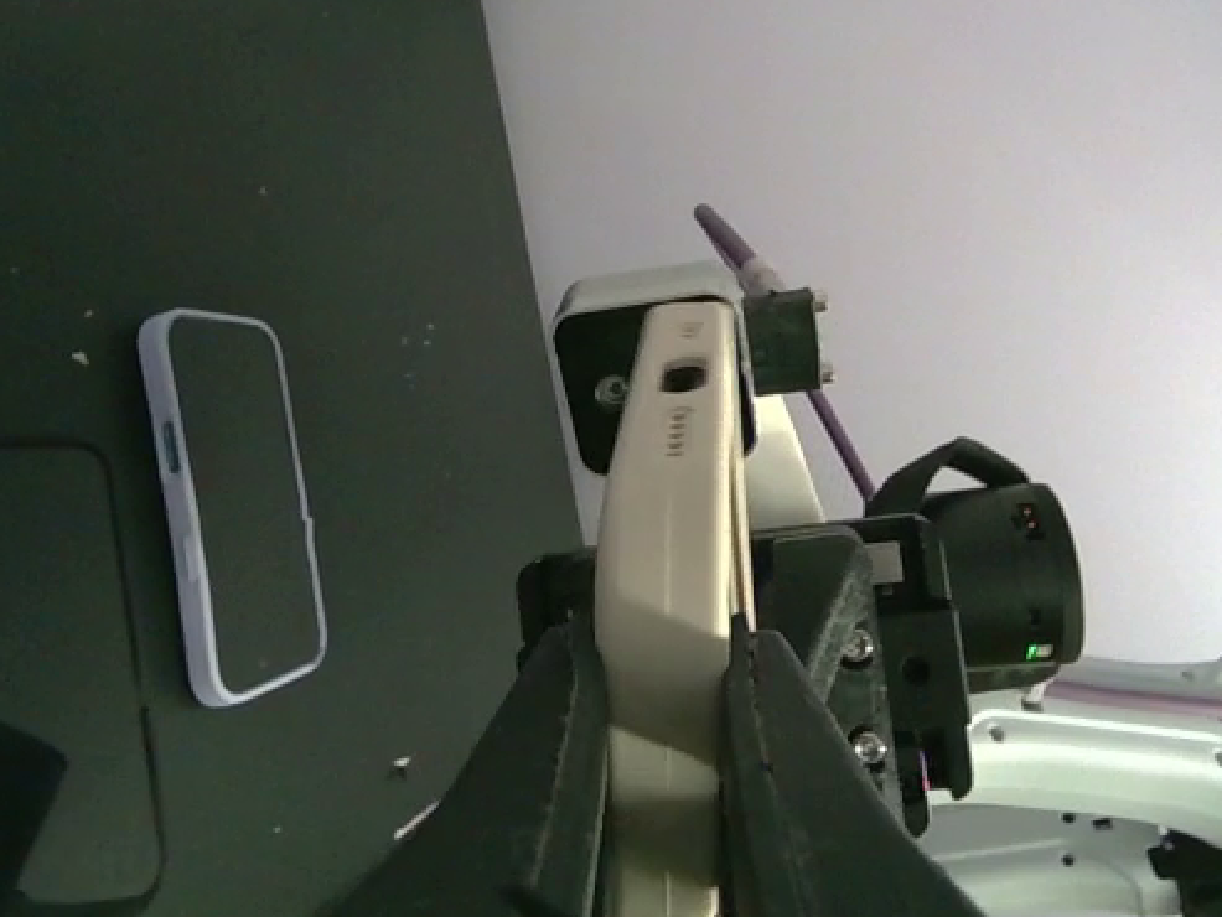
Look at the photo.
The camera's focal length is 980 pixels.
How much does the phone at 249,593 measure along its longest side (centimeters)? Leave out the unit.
15.0
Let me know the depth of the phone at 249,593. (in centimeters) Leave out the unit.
37.6
